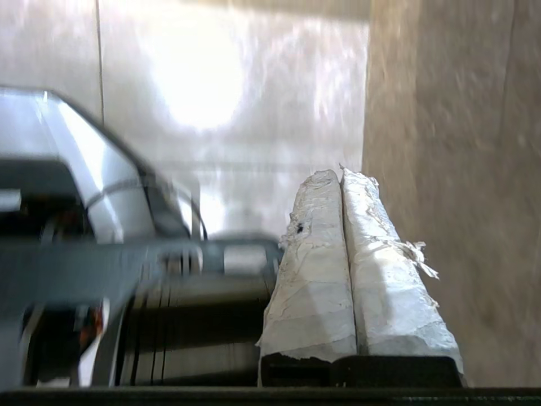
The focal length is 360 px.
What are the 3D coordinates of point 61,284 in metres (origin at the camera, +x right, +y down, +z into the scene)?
(-0.144, 0.057, 0.265)

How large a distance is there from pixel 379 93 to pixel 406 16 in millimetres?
159

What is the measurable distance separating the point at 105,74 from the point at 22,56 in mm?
136

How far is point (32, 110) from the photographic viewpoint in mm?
538

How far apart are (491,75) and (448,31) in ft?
0.41

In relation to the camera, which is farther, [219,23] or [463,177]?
[219,23]

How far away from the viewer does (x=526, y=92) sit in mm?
379

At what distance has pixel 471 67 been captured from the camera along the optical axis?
46.6cm

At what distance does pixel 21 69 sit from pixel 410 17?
718mm

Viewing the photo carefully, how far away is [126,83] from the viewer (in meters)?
0.75

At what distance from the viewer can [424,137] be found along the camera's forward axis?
1.926ft

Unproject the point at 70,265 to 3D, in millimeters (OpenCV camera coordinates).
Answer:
(-140, 44, 269)

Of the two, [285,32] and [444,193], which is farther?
[285,32]

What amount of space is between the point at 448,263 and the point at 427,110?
0.828ft

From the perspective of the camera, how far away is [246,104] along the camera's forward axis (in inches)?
31.45

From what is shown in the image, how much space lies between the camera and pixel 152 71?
2.453 feet

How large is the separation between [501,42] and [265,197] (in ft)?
1.86

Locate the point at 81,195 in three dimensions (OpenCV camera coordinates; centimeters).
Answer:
(-28.0, -1.1, 57.0)

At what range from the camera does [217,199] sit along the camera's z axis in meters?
0.84

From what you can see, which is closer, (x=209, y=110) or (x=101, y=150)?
(x=101, y=150)

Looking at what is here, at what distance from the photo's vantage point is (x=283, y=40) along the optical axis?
2.547 ft
